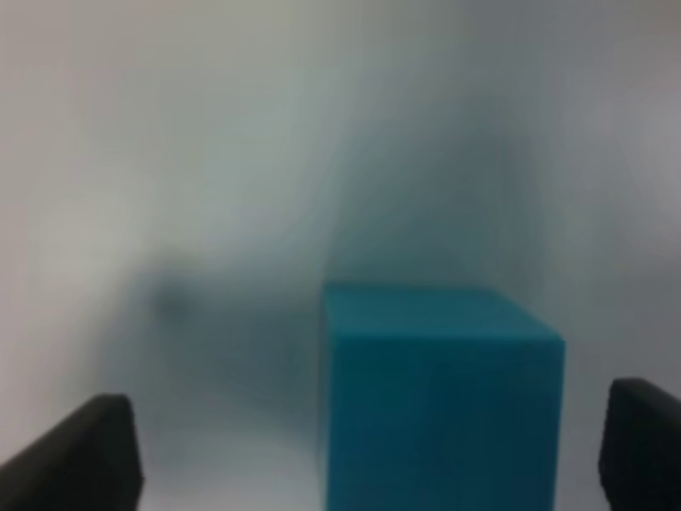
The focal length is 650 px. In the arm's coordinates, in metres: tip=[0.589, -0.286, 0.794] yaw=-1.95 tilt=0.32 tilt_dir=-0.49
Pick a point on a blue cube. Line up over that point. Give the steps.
Blue cube: pixel (441, 393)
Spot straight below the gripper: (356, 418)
Gap right in the picture ≈ 0.014 m
Gap up in the picture ≈ 0.007 m
Picture right, in the arm's axes = (cos(yaw), sin(yaw)) = (cos(-1.95), sin(-1.95)) = (-0.370, -0.929)
Picture up, in the arm's axes = (-sin(yaw), cos(yaw)) = (0.929, -0.370)
Move = gap right * picture right + gap up * picture up = 0.014 * (-0.370, -0.929) + 0.007 * (0.929, -0.370) = (0.001, -0.016) m
New position = tip + move = (0.589, -0.286) + (0.001, -0.016) = (0.590, -0.302) m
Distance to move = sqrt(0.001^2 + (-0.016)^2) = 0.016 m
Lined up before the move (within 0.02 m)? 0.016 < 0.02, so yes
